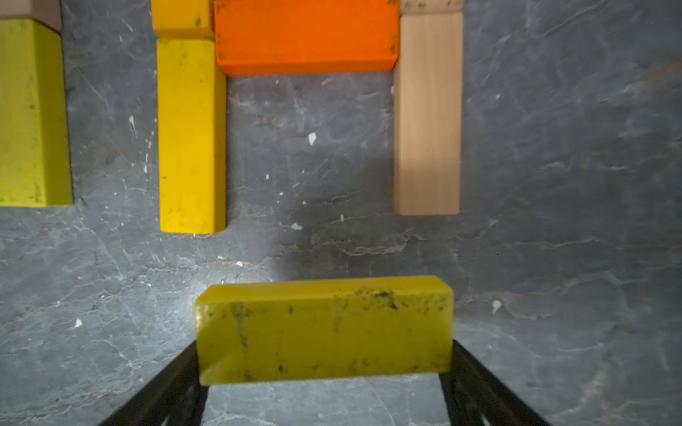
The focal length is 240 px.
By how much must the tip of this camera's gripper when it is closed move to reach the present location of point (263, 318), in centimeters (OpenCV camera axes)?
(-2.1, -2.1, -2.2)

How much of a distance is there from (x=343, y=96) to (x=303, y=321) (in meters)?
0.109

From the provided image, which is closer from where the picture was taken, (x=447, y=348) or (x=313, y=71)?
(x=447, y=348)

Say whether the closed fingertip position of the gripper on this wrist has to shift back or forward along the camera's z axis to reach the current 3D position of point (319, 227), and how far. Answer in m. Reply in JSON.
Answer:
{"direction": "forward", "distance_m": 0.043}

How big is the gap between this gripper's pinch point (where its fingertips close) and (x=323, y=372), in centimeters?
1.9

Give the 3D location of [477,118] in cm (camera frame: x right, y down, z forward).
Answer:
(8.2, -4.8, 13.1)

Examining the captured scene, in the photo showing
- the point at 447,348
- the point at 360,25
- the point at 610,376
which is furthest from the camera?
the point at 610,376

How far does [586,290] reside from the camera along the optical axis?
136 millimetres

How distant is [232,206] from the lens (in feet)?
0.457

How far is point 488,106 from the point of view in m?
0.130

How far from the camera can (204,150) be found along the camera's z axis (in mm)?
123

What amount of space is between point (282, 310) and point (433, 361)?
0.051 m

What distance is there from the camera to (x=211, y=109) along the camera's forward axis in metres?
0.121

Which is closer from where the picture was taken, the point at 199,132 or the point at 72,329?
the point at 199,132

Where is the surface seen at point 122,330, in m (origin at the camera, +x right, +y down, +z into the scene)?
(-0.129, 0.068, 0.149)

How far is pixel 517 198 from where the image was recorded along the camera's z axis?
0.133 meters

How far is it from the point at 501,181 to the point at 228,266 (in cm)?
16.3

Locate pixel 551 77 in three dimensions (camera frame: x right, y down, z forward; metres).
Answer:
(0.120, -0.068, 0.127)

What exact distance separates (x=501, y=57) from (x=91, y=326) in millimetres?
282

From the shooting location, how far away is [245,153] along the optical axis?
136 millimetres

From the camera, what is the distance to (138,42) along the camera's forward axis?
0.134 meters

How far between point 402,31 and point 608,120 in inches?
4.76

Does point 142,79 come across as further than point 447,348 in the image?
Yes

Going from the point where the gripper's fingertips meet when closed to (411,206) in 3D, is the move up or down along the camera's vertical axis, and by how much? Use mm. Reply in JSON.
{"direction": "up", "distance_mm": 54}

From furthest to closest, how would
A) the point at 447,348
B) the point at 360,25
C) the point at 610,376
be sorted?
1. the point at 610,376
2. the point at 360,25
3. the point at 447,348

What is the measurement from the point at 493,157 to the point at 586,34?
7.4 centimetres

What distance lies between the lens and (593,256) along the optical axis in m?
0.134
